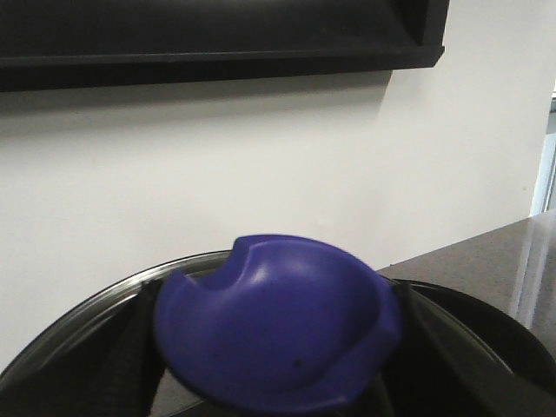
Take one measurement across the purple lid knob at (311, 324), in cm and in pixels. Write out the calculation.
Physical span: about 5.3 cm
Edges: (155, 324), (400, 324)
Span in the image = 400 - 155 = 245 px
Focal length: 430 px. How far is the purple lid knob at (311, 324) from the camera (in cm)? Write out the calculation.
Depth = focal length * physical span / span in the image = 430 * 5.3 / 245 = 9.3 cm
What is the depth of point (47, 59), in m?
0.292
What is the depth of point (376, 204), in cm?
59.9
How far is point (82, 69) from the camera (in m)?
0.304
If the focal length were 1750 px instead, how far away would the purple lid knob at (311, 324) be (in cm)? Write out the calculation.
Depth = focal length * physical span / span in the image = 1750 * 5.3 / 245 = 37.9 cm
